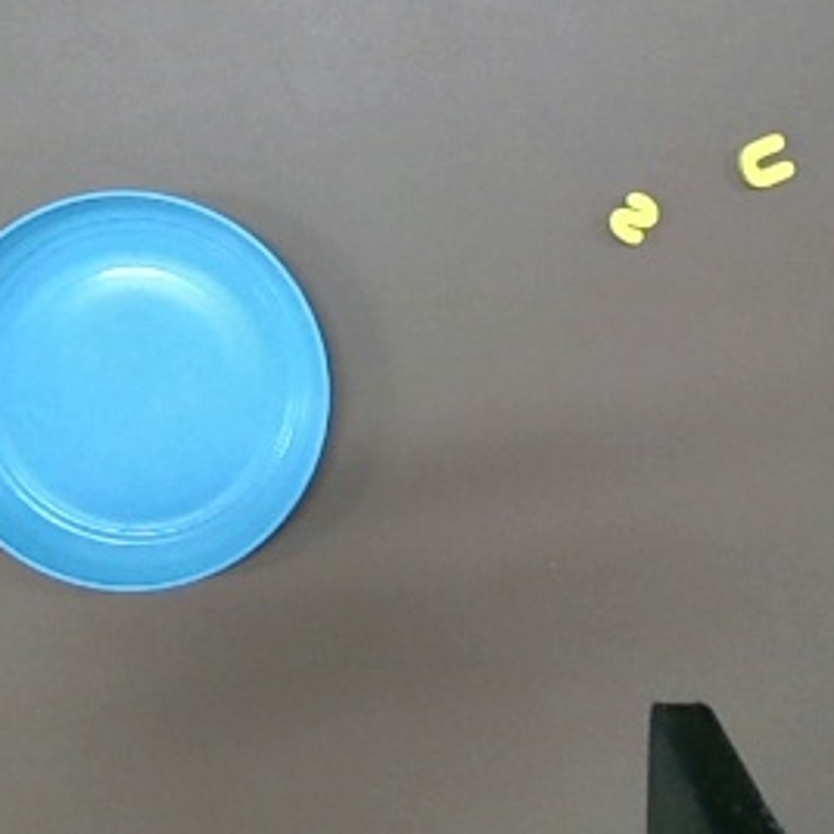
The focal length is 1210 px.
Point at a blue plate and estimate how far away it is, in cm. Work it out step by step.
Location: (126, 378)
Edges: (126, 191), (126, 589)
Apparent span = 589 - 191 = 398 px
Actual span ~ 19.8 cm
Distance from the camera = focal length * actual span / apparent span = 1210 * 19.8 / 398 = 60.2 cm
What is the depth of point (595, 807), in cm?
63.1
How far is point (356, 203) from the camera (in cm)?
60.8
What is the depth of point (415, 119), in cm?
60.5
